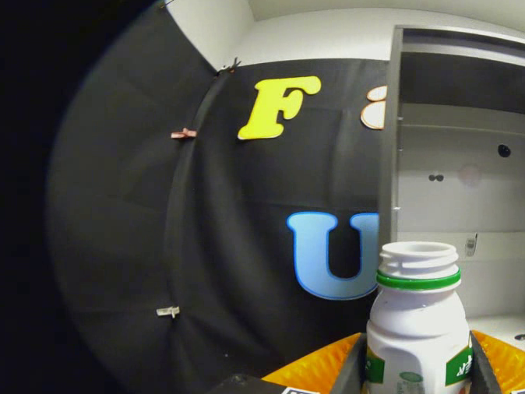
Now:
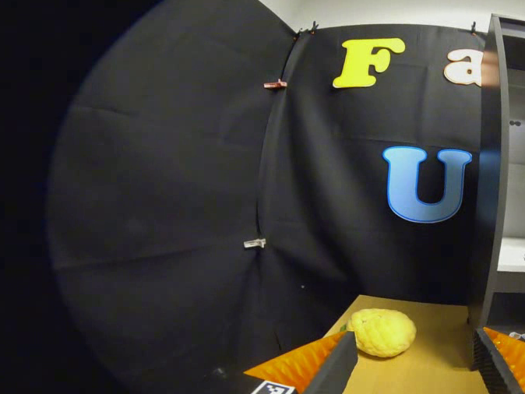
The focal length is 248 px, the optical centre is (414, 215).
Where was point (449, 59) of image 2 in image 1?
[368, 99]
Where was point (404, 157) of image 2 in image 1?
[311, 225]
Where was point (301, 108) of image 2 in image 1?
[207, 163]
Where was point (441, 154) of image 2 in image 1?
[354, 220]
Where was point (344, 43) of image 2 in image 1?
[258, 84]
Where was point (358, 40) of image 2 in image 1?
[272, 80]
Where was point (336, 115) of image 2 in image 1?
[240, 173]
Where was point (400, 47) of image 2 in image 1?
[315, 87]
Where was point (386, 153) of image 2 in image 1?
[291, 219]
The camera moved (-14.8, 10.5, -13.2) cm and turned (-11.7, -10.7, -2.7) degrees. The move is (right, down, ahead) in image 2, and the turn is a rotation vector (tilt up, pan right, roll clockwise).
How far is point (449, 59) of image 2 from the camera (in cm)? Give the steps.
Same point in image 1: (368, 99)
Lens distortion: too large to triangulate
Estimated depth ≈ 85.5 cm
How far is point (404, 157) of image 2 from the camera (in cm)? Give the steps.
Same point in image 1: (311, 225)
Lens distortion: too large to triangulate
Estimated depth ≈ 89.7 cm
